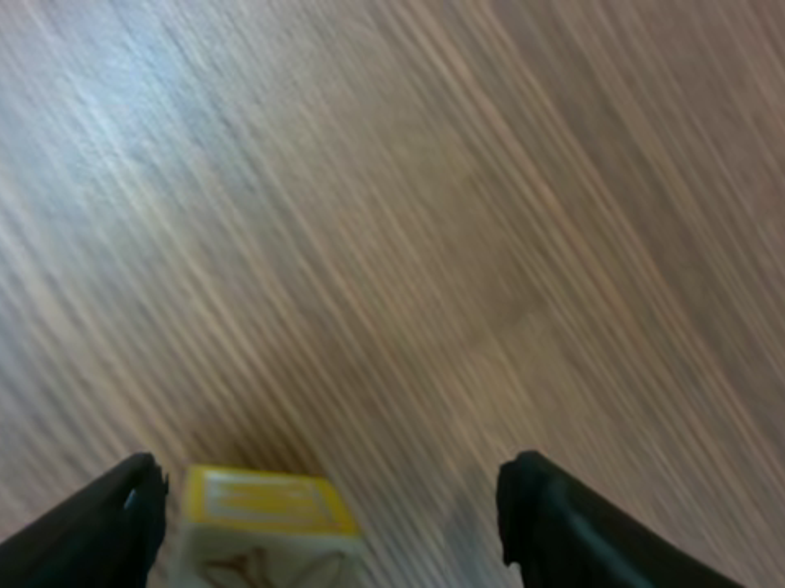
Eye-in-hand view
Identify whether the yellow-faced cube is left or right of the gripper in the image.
Pretty sure it's left.
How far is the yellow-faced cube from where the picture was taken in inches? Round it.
3 inches from the camera.
